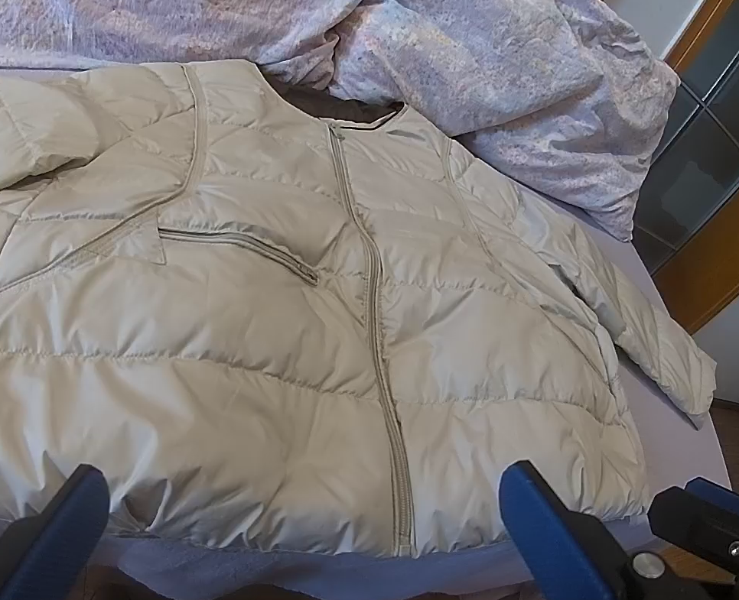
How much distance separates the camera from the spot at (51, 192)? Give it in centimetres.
27.1 cm
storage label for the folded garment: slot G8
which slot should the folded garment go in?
slot G8
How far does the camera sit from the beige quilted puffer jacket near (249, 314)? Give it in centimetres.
25.6 cm
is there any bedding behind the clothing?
yes, there is
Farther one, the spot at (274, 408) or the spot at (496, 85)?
the spot at (496, 85)
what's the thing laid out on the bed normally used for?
keeping warm in cold weather
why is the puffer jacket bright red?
it's not red, it's beige
